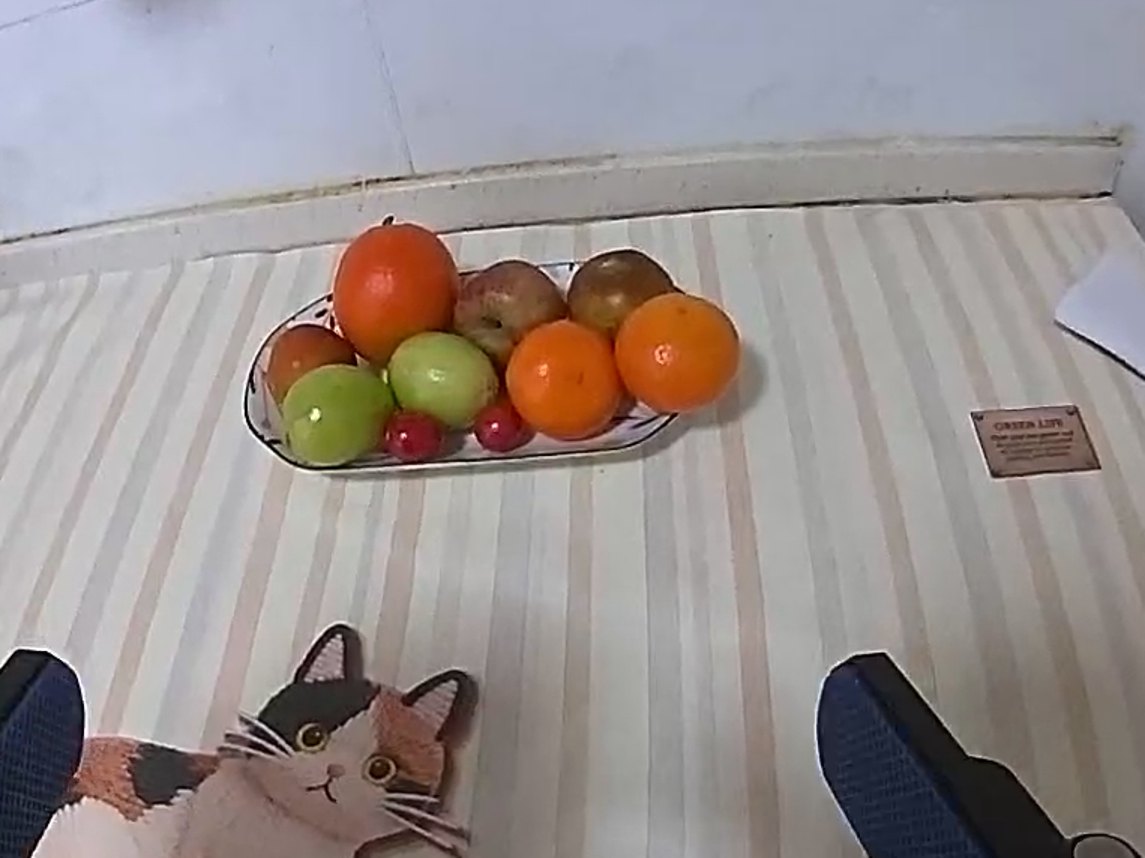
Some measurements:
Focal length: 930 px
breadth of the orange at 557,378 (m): 0.059
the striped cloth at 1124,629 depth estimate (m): 0.368
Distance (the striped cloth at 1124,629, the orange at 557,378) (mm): 334
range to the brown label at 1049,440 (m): 0.454
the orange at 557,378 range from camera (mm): 487
